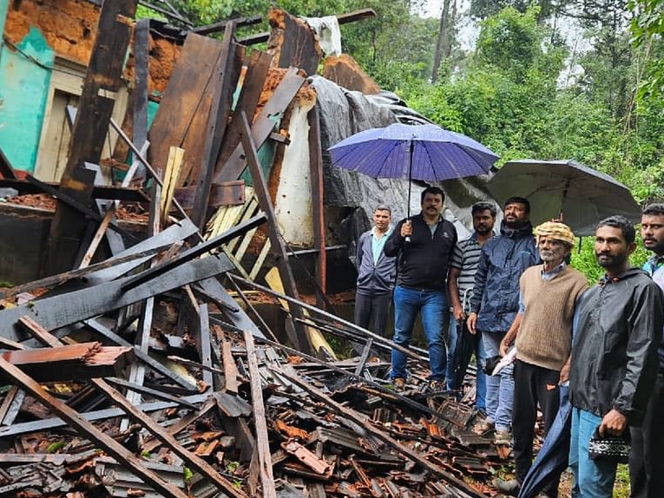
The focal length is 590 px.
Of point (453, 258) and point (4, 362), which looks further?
point (453, 258)

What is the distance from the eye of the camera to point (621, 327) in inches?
114

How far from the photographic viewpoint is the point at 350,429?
4.47 m

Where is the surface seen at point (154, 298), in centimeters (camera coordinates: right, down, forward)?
(-157, 43, 521)

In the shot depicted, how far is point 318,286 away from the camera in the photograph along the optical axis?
313 inches

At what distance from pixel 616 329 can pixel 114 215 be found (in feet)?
17.0

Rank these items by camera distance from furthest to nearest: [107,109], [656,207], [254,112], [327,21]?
[327,21]
[254,112]
[107,109]
[656,207]

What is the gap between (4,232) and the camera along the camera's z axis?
577cm

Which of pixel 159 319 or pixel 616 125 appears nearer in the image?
pixel 159 319

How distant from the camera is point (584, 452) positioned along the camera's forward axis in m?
3.03

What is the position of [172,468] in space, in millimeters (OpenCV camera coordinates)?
(-905, 1236, 3396)

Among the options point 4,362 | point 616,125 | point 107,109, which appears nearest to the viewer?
point 4,362

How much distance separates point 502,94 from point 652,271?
45.9ft

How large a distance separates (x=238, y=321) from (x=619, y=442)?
3375 mm

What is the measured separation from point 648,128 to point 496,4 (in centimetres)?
1450

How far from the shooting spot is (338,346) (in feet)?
24.4

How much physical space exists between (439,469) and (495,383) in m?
1.20

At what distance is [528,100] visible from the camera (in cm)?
1677

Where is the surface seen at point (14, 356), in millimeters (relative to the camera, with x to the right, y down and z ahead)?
(-1608, 538, 2975)

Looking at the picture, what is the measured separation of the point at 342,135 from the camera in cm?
853

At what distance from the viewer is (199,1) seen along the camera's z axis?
14.5m

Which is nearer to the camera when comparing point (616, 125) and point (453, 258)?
point (453, 258)

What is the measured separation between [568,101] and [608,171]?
9.93 ft
